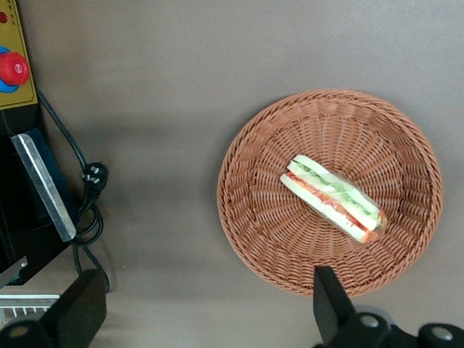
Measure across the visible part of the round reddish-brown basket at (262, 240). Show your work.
Actual span ≈ 29.1 cm
Opposite edges: (217, 193), (442, 193)
Apparent span = 442 - 217 = 225 px
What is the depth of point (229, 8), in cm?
47.8
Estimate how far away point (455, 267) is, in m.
0.54
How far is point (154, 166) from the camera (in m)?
0.54
